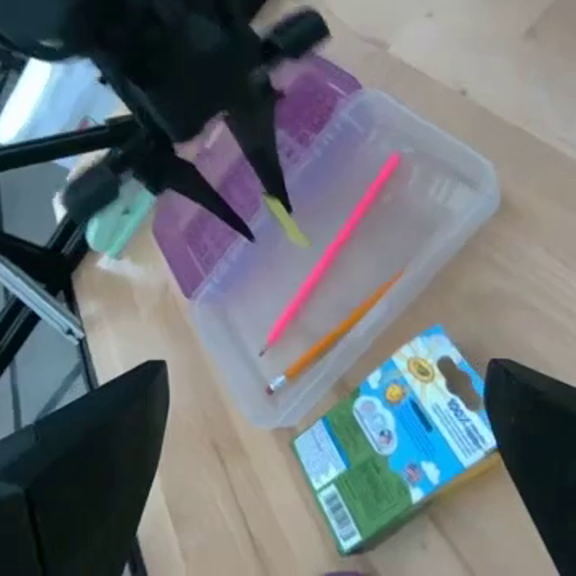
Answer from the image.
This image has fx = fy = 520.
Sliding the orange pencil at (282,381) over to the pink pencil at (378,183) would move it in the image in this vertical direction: up.
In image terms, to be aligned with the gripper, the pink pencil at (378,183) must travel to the left.
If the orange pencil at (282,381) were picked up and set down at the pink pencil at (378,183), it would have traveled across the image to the right.
